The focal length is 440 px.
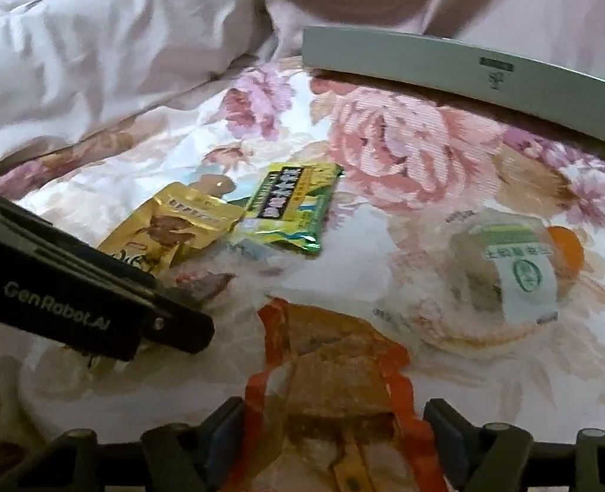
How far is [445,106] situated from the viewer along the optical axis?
0.292m

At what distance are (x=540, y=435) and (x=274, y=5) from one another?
0.510 metres

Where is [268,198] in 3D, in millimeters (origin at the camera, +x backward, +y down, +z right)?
(-284, -31, -22)

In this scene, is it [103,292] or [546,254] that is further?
[546,254]

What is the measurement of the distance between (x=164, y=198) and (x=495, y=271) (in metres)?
0.202

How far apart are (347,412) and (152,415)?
0.088m

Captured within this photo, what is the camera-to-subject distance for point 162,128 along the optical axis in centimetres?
43.7

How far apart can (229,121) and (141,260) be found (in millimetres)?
203

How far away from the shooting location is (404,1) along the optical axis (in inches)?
19.13

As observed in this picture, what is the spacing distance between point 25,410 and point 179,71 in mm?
392

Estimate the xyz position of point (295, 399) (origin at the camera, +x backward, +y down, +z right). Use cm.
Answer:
(-12.0, 4.4, -0.2)

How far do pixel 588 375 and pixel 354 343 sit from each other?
119mm

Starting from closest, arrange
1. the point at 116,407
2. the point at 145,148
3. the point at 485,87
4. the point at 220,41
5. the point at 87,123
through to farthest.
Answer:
the point at 116,407, the point at 485,87, the point at 87,123, the point at 145,148, the point at 220,41

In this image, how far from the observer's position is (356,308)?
0.686 ft

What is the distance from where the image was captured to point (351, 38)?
315 millimetres

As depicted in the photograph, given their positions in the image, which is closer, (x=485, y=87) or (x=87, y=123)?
(x=485, y=87)

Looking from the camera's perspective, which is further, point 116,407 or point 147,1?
point 147,1

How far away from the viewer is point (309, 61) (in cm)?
35.9

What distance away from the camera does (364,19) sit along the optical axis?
505mm

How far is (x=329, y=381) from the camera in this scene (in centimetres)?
12.6

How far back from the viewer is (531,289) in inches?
6.24

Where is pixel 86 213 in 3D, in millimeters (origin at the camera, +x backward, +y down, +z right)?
(-282, -26, -152)

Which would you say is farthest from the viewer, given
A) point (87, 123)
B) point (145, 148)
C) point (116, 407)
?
point (145, 148)
